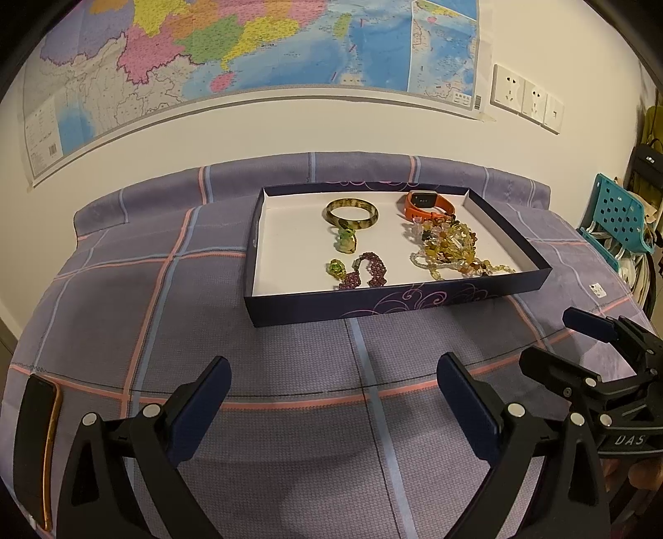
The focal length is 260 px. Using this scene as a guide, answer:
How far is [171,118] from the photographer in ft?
0.880

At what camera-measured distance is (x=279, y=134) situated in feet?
1.087

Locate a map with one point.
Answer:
(248, 54)

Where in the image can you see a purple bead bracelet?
(368, 272)

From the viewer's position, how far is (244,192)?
35.5 centimetres

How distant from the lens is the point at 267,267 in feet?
0.747

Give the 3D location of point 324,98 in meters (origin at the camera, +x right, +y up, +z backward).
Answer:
(-0.012, 0.279, -0.302)

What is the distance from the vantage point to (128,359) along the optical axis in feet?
0.480

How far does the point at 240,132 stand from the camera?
316mm

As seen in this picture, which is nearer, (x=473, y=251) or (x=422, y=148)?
(x=473, y=251)

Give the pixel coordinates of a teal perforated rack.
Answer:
(617, 216)

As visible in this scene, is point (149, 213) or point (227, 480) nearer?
point (227, 480)

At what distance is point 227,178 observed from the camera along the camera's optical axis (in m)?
0.338

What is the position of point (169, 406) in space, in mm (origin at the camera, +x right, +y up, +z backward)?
(-53, -39, -64)

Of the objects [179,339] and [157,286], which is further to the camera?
[157,286]

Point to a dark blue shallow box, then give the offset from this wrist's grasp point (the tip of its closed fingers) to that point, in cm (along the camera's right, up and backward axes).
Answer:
(397, 304), offset (4.9, 2.1, -5.6)

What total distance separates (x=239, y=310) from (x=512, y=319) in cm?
23.9

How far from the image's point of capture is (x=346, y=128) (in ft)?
1.119

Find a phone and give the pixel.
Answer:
(37,447)

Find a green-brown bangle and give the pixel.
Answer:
(352, 212)

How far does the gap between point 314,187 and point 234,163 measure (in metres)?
0.150

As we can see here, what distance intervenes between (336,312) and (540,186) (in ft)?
2.016

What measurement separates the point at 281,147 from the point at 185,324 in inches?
11.85
